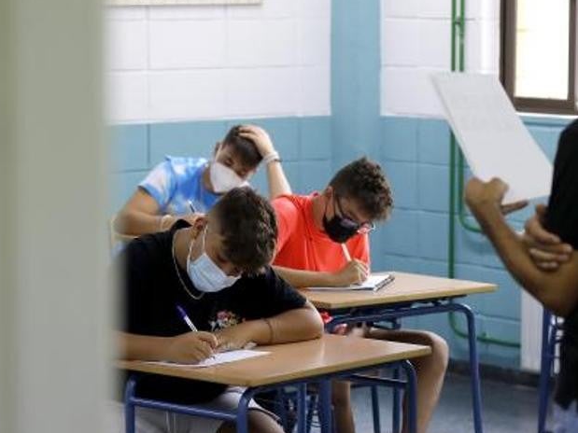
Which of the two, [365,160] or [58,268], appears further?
[365,160]

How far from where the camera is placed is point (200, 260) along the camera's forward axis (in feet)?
14.7

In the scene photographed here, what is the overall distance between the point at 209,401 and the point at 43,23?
359 centimetres

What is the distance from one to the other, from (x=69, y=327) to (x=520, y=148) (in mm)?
1943

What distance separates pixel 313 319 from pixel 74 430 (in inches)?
149

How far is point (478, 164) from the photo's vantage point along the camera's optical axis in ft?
8.96

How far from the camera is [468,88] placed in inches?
114

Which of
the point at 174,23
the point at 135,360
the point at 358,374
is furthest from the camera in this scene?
the point at 174,23

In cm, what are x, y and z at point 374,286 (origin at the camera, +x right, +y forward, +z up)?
(28, 573, -23)

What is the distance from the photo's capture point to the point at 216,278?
14.8ft

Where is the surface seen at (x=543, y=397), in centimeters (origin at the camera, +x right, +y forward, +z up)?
(88, 613, -62)

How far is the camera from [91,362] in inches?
38.9

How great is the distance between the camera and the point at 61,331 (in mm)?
972

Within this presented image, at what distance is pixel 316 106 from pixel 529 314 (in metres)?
1.43

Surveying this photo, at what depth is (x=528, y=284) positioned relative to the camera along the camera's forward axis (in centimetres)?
271

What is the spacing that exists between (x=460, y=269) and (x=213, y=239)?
3.46m

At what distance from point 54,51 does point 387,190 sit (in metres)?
4.77

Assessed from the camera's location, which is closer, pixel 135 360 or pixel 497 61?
pixel 135 360

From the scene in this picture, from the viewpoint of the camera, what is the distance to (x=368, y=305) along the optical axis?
561cm

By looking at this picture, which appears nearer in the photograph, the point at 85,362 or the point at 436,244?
the point at 85,362

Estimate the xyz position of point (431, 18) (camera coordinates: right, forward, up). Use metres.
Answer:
(0.62, 7.71, 0.86)

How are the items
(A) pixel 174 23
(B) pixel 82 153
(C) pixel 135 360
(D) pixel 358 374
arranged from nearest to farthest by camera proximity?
(B) pixel 82 153
(C) pixel 135 360
(D) pixel 358 374
(A) pixel 174 23

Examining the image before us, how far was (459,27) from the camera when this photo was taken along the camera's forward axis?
24.9ft
